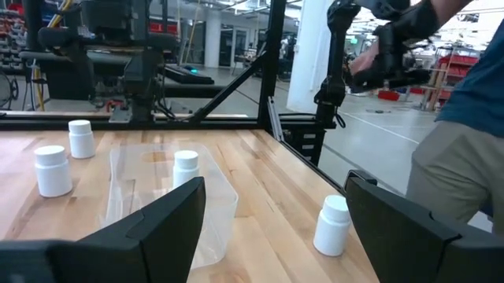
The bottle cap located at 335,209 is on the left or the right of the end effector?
I'm going with right.

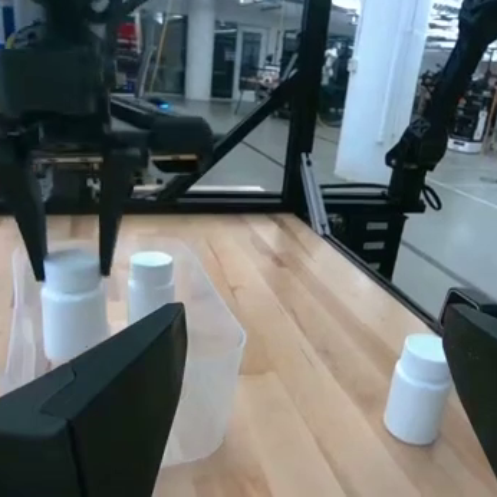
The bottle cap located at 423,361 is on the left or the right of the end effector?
I'm going with right.

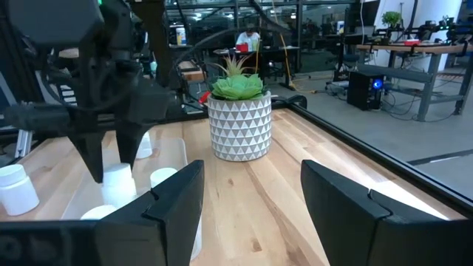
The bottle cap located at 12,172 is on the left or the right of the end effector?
I'm going with left.

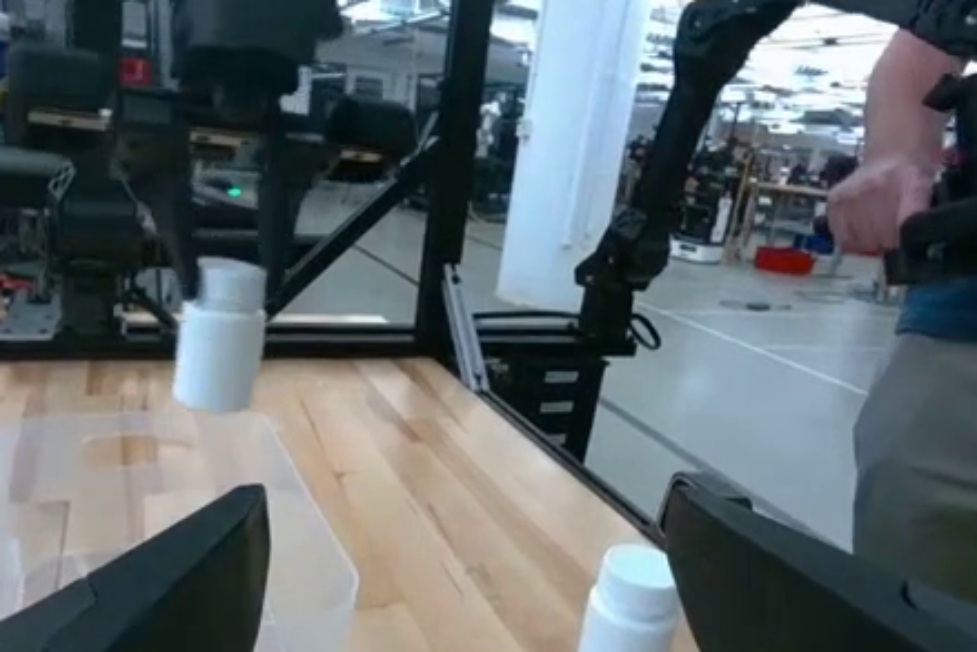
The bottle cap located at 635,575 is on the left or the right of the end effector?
I'm going with right.

